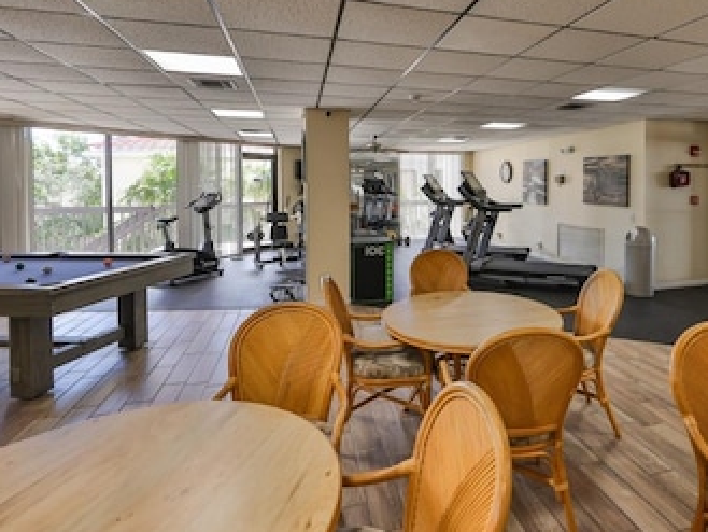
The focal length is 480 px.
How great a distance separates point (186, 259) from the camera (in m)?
4.75

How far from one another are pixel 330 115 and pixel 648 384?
13.2 ft

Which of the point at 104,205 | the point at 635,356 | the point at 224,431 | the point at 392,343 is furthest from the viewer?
the point at 104,205

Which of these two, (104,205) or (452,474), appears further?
(104,205)

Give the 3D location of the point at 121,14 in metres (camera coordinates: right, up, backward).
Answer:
(-1.18, 1.35, -2.59)

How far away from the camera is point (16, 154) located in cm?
715

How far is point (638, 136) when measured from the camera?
5437mm

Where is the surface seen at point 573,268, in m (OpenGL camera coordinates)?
(3.06, 0.00, -6.13)

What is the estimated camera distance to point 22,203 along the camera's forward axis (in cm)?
733

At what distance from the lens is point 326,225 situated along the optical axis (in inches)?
206

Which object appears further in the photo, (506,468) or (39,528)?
(39,528)

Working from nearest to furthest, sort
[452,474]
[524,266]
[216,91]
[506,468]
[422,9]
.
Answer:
[506,468] → [452,474] → [422,9] → [216,91] → [524,266]

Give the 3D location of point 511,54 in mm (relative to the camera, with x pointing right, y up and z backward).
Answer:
(1089, 1452, -2918)

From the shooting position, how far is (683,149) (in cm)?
542

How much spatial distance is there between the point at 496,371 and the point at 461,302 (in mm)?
1293

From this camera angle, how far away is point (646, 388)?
10.3 feet

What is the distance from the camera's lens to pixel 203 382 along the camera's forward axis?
3.83 metres

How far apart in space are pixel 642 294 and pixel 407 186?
7.29m

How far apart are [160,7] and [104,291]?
2132 millimetres

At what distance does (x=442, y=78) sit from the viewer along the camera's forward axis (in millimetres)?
3716

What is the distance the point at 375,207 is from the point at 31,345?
5769mm

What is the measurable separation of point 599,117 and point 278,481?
5632mm

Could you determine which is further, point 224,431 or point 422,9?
point 422,9
